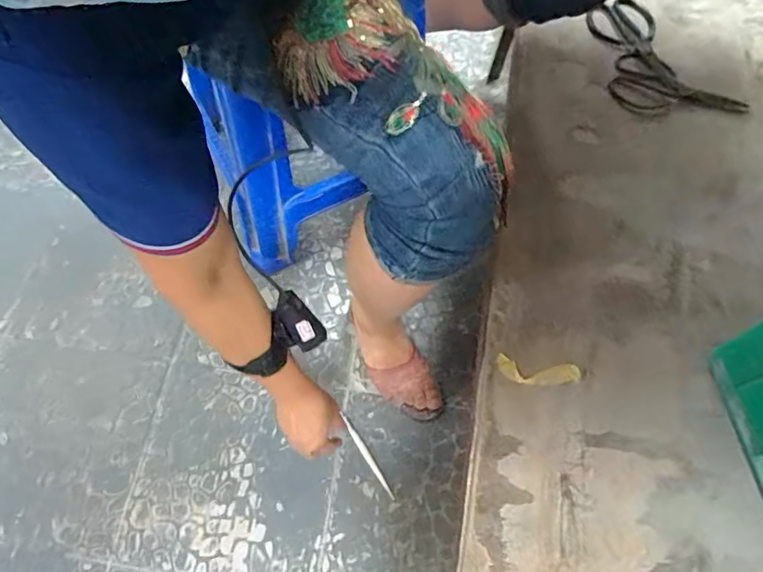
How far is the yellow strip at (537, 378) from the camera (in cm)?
56.4
